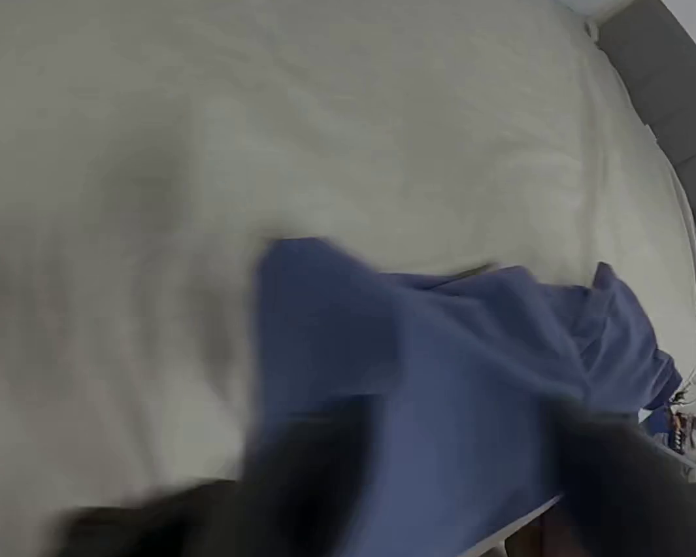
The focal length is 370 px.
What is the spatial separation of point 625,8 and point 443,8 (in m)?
1.06

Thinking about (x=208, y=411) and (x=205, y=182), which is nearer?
(x=208, y=411)

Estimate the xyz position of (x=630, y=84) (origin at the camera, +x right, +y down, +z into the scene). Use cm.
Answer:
(84.0, -59.8, 79.5)

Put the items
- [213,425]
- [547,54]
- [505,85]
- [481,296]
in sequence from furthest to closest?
[547,54] → [505,85] → [481,296] → [213,425]

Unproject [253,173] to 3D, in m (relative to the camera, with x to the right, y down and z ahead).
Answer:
(-0.054, -0.056, 0.200)

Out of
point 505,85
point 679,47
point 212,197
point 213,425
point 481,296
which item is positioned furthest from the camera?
point 679,47

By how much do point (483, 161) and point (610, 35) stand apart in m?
1.14

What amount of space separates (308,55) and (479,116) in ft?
0.61

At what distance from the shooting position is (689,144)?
0.66 metres

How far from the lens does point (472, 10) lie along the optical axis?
412 mm

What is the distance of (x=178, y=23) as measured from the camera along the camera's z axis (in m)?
0.19

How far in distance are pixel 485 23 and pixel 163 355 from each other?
0.55 meters

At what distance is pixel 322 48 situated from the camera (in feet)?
0.82

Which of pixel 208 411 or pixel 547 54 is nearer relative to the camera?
pixel 208 411

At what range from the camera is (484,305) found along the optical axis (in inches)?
8.85

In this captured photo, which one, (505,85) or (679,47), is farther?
(679,47)

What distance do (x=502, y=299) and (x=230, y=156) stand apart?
187 mm

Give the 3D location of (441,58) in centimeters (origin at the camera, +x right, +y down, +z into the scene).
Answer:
(8.5, -22.6, 32.8)

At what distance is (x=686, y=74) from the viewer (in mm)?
632

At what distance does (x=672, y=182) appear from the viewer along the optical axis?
672 millimetres

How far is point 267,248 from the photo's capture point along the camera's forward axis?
18.9 cm

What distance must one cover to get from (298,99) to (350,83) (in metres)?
0.05

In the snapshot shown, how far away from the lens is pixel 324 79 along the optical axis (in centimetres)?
24.2
